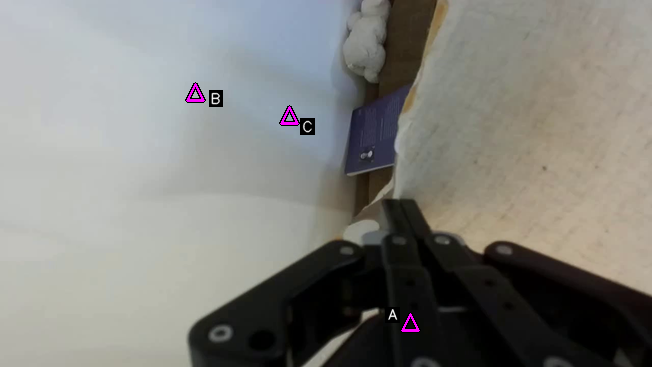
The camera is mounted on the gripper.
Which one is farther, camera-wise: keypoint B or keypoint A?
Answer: keypoint B
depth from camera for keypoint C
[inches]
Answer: 28.7
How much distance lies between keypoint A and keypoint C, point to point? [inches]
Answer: 26.6
